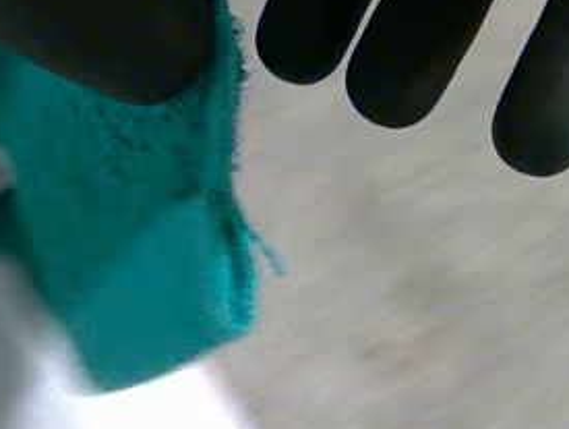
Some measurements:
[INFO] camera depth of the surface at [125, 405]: 452 mm
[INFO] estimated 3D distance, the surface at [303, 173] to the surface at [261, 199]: 35 mm
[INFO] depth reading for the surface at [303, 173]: 560 mm
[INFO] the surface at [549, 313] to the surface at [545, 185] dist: 85 mm
